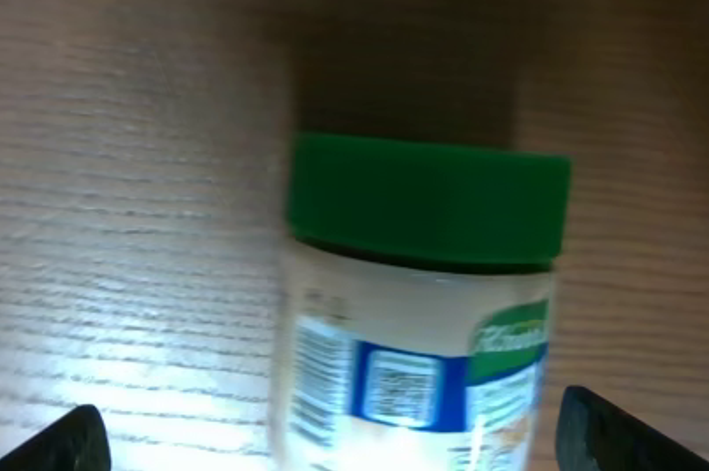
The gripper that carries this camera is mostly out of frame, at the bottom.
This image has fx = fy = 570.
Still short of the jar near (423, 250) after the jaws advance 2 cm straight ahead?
yes
